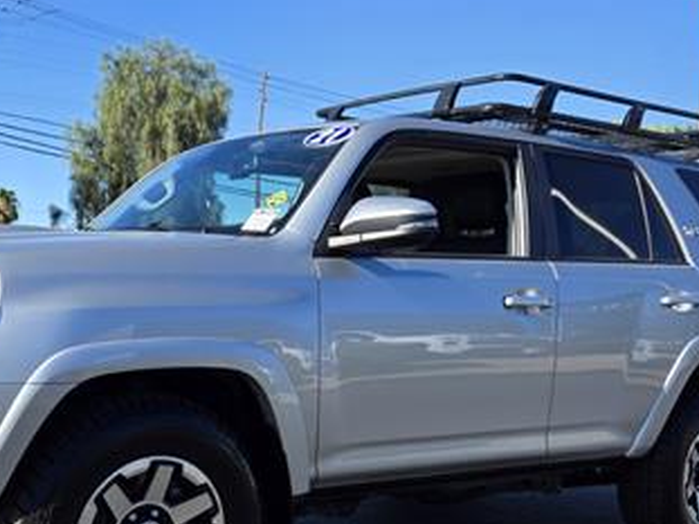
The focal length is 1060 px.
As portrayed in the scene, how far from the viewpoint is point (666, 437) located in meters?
5.03

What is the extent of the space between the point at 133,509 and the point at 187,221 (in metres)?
1.33

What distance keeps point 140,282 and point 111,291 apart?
4.3 inches

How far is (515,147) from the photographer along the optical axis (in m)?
4.64

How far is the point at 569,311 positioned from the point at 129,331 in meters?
2.04

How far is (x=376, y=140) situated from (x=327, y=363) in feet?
3.14

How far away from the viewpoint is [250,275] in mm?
3534

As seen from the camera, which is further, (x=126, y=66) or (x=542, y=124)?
(x=126, y=66)

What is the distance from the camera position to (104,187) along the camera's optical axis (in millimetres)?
47630

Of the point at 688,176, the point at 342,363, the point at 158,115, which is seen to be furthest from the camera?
the point at 158,115

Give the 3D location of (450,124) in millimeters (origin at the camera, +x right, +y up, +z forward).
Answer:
(406, 554, 4455)

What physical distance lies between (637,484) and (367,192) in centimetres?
192

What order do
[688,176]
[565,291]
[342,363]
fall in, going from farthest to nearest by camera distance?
[688,176], [565,291], [342,363]

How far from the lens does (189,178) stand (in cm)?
453

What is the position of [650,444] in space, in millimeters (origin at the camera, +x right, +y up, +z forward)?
(1364, -834, 4911)

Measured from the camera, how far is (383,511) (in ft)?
19.6

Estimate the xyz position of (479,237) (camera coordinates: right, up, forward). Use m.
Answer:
(0.55, 0.10, 4.66)

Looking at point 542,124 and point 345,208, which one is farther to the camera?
point 542,124

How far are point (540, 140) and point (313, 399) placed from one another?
1.75m

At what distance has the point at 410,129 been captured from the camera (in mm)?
4265

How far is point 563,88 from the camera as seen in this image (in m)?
4.90

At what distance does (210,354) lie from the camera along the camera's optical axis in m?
3.34
